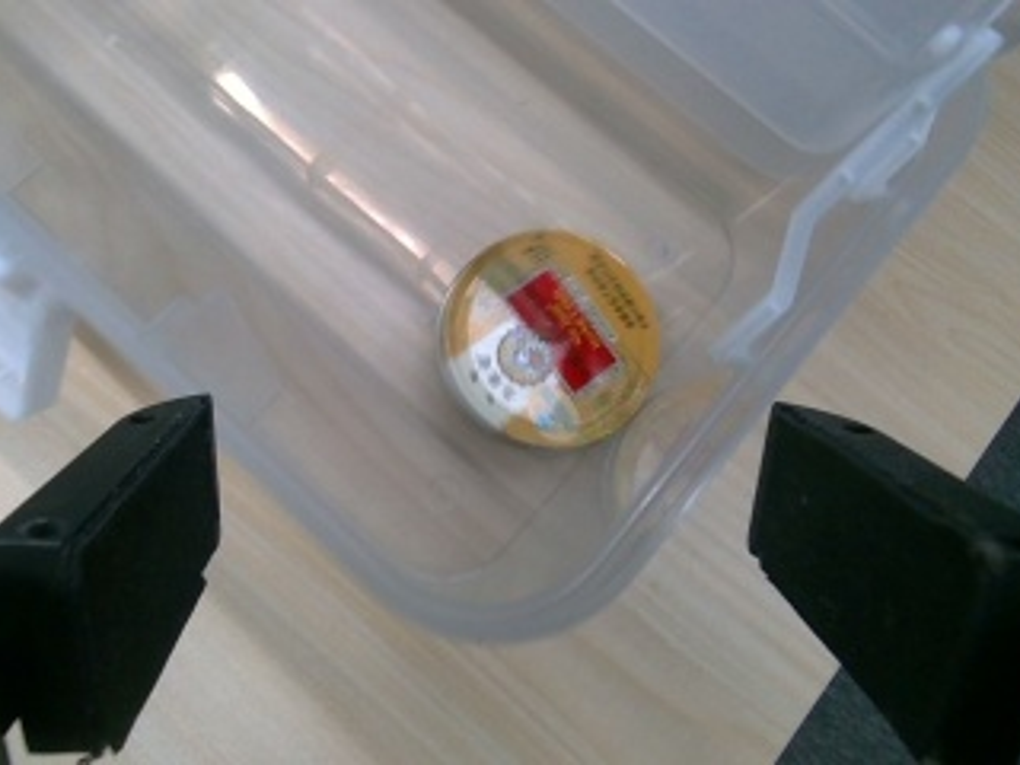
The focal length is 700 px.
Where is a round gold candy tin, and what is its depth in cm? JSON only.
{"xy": [549, 333], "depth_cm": 21.2}
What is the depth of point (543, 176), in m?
0.260
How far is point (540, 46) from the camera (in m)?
0.273
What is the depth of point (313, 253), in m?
0.248
